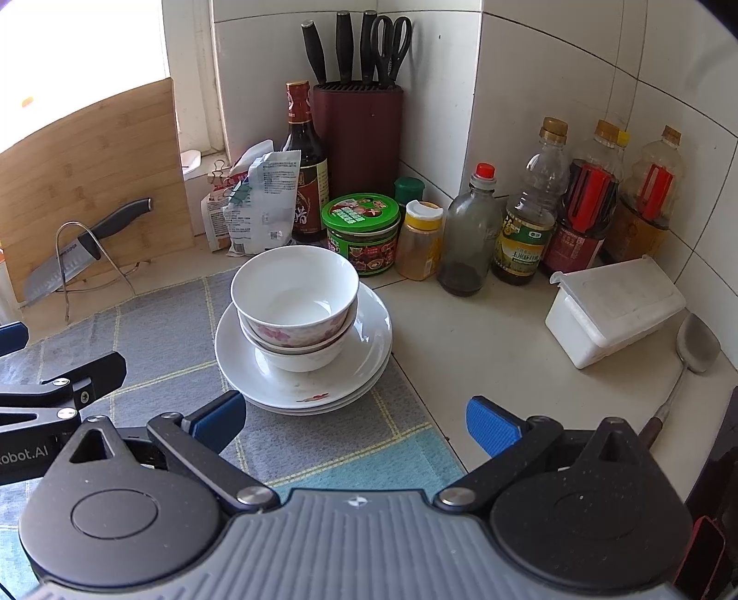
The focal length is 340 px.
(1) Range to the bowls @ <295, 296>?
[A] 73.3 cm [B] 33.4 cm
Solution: [B]
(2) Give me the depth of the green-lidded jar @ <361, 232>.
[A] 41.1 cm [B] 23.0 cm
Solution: [A]
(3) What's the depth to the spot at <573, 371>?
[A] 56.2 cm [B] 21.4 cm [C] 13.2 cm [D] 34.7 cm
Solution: [D]
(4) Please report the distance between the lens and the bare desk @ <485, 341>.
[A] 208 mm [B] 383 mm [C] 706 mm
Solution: [B]
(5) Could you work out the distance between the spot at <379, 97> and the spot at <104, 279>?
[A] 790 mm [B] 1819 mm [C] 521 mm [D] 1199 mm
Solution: [C]
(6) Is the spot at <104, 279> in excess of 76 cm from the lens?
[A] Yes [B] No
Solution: [B]
